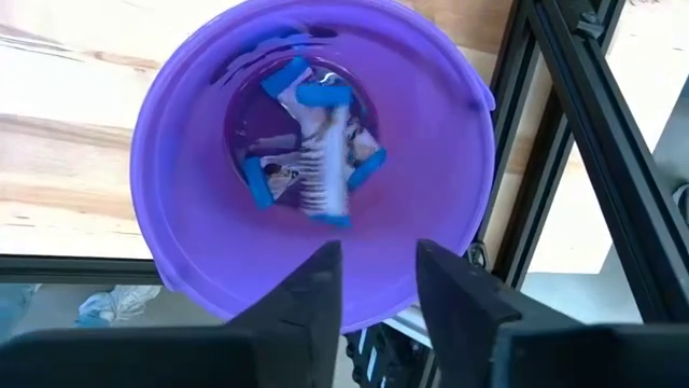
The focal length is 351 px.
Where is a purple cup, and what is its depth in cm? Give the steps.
Location: (195, 258)
Edges: (131, 162), (492, 168)
Apparent size = √((492 − 131)² + (168 − 162)²) = 361 px
Real size ≈ 14.6 cm
Distance from the camera = focal length × real size ÷ apparent size = 351 × 14.6 ÷ 361 = 14.2 cm
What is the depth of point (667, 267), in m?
0.144
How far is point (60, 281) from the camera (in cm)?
24.3
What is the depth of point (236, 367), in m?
0.035
